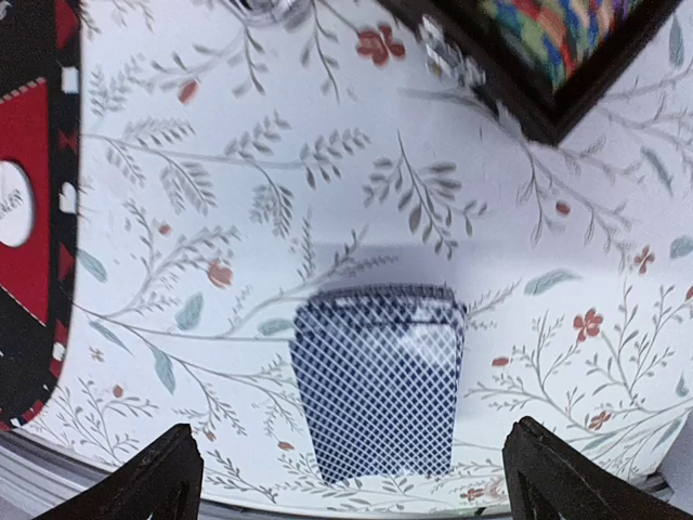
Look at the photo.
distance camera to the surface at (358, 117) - 135 mm
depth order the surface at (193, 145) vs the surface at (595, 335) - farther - the surface at (595, 335)
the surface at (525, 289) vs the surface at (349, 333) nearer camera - the surface at (349, 333)
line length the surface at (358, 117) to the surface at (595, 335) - 158 mm
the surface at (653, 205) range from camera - 140 mm
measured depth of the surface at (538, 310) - 156 mm
